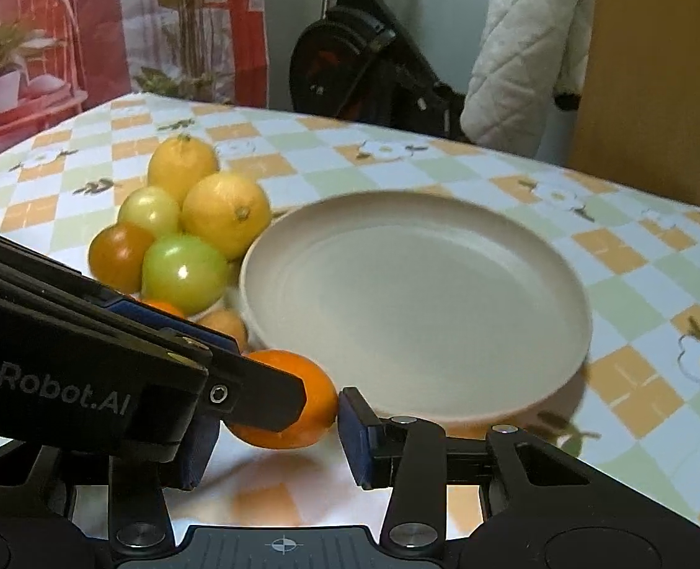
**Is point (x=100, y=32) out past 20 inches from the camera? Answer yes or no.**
Yes

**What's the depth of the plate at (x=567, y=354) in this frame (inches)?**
8.5 inches

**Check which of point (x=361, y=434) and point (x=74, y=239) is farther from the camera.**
Point (x=74, y=239)

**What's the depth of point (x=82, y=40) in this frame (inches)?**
31.3 inches

